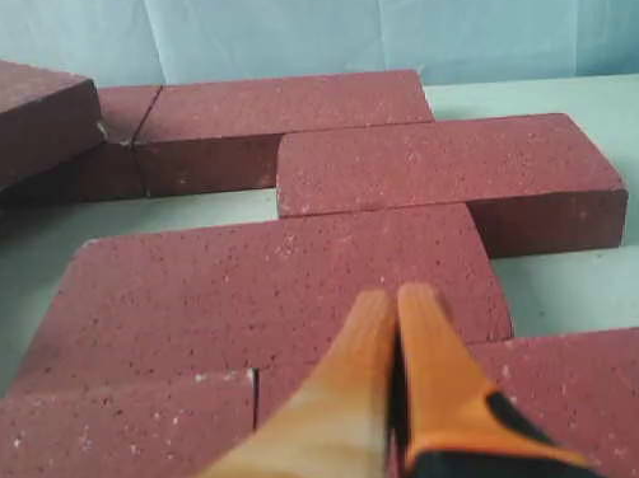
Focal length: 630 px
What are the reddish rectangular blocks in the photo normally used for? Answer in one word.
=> Building
How far ahead along the tool axis is the flat bricks at (x=279, y=277) from the TCP? Measure in cm. Reply in plain English.
=> 20.2 cm ahead.
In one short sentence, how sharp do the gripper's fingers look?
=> The gripper's fingers look blurry and out of focus.
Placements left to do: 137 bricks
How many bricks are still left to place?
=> 137 bricks
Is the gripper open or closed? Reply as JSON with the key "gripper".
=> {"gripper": "closed"}
